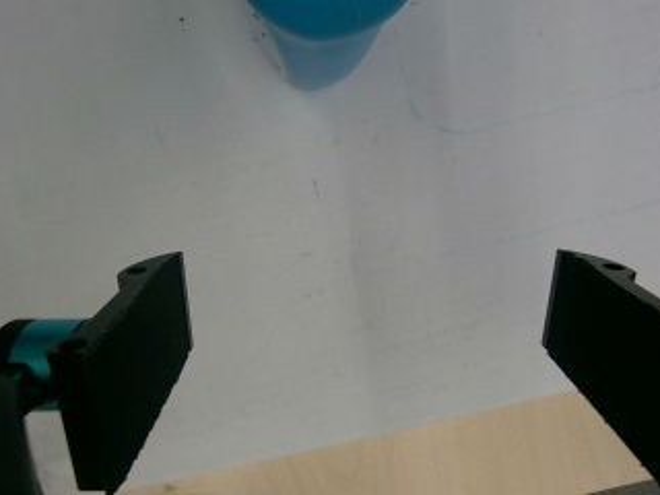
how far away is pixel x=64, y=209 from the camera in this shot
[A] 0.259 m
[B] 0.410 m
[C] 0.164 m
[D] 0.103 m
[A] 0.259 m
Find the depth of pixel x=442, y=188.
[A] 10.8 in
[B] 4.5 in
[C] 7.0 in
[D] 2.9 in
[A] 10.8 in
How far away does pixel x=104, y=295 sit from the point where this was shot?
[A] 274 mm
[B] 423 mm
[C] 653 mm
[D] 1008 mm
[A] 274 mm
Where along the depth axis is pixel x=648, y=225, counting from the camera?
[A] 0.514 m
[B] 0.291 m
[B] 0.291 m
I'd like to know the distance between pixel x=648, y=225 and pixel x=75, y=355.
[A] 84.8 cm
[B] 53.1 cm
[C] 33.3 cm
[C] 33.3 cm
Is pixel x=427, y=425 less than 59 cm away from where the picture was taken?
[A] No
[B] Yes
[B] Yes
